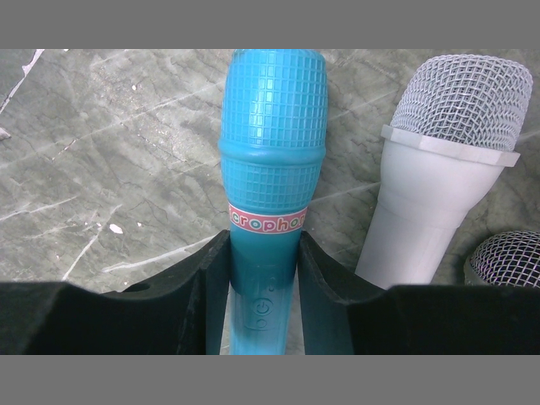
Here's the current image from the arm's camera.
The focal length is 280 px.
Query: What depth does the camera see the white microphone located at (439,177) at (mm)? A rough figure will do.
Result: About 102 mm.
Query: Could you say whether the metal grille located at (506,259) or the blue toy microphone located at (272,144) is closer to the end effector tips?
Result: The blue toy microphone.
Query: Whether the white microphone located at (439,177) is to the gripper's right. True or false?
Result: True.
